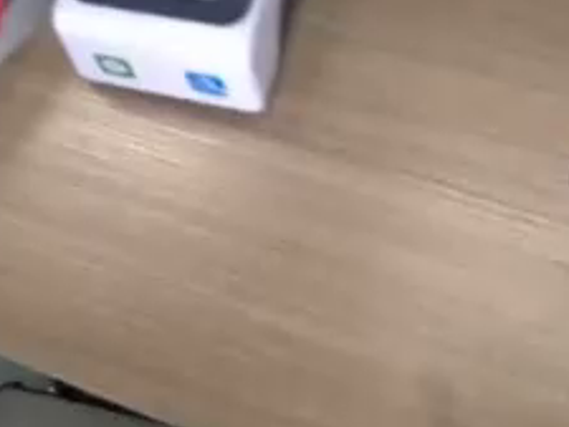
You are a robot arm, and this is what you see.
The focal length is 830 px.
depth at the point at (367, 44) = 0.39 meters
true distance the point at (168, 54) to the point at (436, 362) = 0.17 meters
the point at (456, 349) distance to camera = 0.35 meters
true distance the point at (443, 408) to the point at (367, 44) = 0.17 meters
